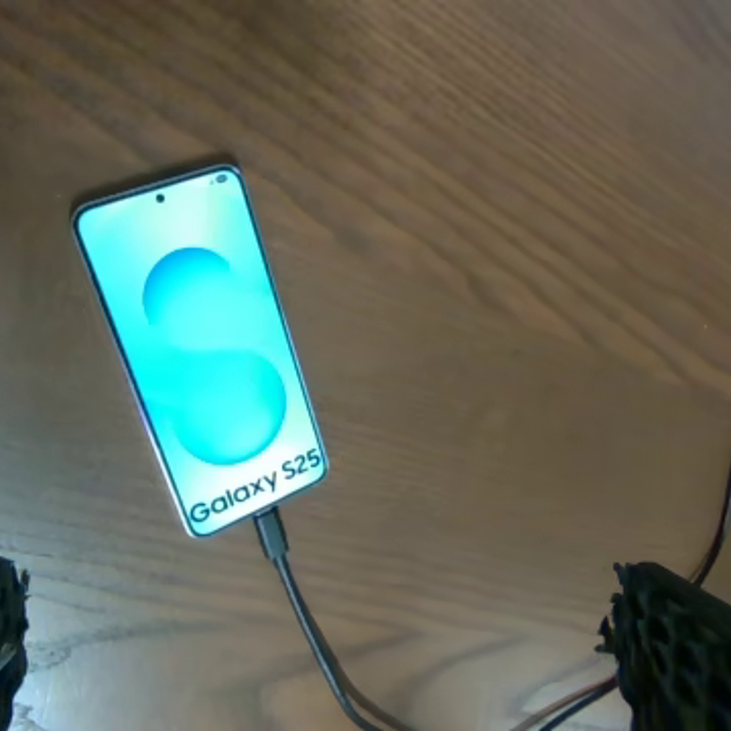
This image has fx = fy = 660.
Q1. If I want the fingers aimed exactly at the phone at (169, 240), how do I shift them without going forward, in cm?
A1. left: 5.7 and up: 0.3

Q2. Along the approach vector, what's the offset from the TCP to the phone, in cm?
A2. 18.1

